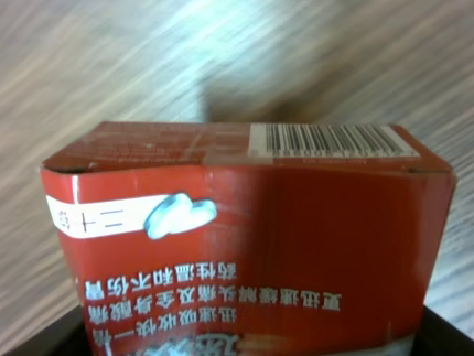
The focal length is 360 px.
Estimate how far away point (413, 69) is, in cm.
12.5
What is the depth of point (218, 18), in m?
0.126
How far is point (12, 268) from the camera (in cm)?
17.2
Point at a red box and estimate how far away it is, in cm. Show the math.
Location: (249, 232)
Opposite edges: (62, 245), (437, 246)
Apparent size = sqrt((437 - 62)^2 + (246 - 245)^2) = 375 px
Real size ≈ 6.3 cm
Distance = focal length * real size / apparent size = 360 * 6.3 / 375 = 6.0 cm
